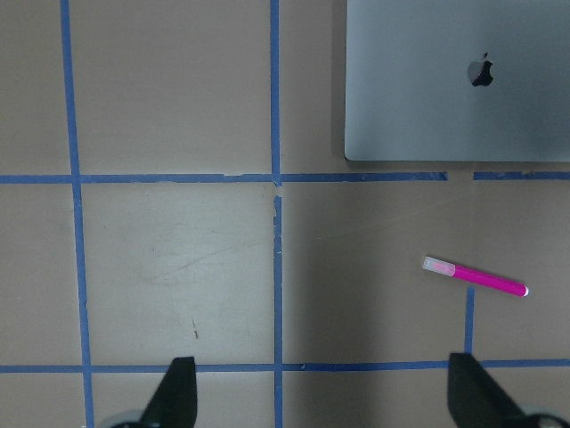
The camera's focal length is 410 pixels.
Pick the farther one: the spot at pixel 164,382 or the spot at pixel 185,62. That's the spot at pixel 185,62.
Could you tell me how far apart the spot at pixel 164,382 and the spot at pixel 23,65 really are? Looks like 49.4cm.
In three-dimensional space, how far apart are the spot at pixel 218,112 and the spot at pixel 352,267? That's roughly 24.6cm.
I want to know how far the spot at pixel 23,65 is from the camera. Roughly 47.6cm from the viewpoint.
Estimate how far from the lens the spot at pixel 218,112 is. The depth is 48.5cm.
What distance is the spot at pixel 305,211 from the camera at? About 50.0cm.
